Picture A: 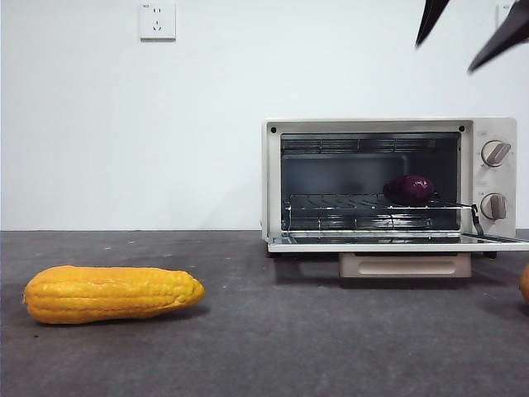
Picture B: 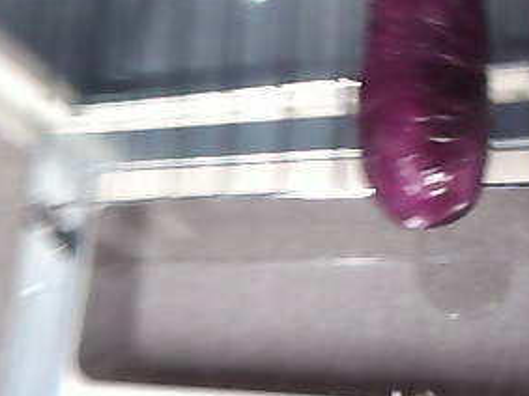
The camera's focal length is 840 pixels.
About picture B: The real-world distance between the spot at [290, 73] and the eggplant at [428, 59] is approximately 0.118 meters.
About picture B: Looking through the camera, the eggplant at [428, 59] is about 0.267 meters away.
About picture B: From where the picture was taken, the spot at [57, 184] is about 0.413 meters away.
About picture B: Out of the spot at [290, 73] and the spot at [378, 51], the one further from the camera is the spot at [290, 73].
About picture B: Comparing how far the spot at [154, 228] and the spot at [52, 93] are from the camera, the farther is the spot at [154, 228].
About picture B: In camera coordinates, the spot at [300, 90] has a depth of 0.365 meters.
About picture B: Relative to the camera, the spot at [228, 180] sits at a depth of 0.367 meters.
